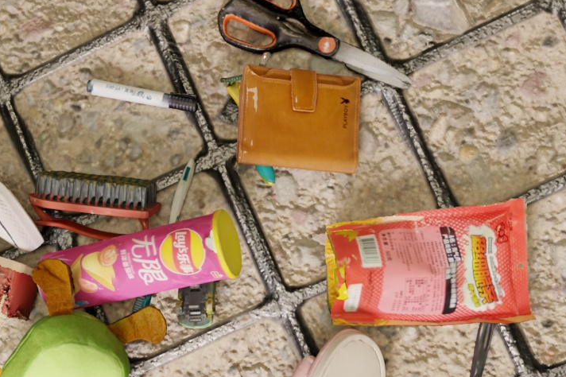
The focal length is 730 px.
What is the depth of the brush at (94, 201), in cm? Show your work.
Edge pixels: (29, 197), (160, 209)
Real size across the line of sight ≈ 14.6 cm
Size in pixels = √((160 - 29)² + (209 - 197)²) = 132 px
Depth = focal length × real size / size in pixels = 730 × 14.6 / 132 = 80.7 cm
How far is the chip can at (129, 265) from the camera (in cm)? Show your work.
Edge pixels: (73, 283), (240, 240)
Real size across the line of sight ≈ 18.2 cm
Size in pixels = √((240 - 73)² + (283 - 240)²) = 172 px
Depth = focal length × real size / size in pixels = 730 × 18.2 / 172 = 77.2 cm
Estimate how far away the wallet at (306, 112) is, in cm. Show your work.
Edge pixels: (238, 119), (359, 119)
Real size across the line of sight ≈ 13.1 cm
Size in pixels = 359 - 238 = 121 px
Depth = focal length × real size / size in pixels = 730 × 13.1 / 121 = 79.0 cm
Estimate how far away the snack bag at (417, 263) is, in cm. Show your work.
Edge pixels: (326, 273), (527, 260)
Real size across the line of sight ≈ 20.8 cm
Size in pixels = √((527 - 326)² + (273 - 260)²) = 201 px
Depth = focal length × real size / size in pixels = 730 × 20.8 / 201 = 75.5 cm
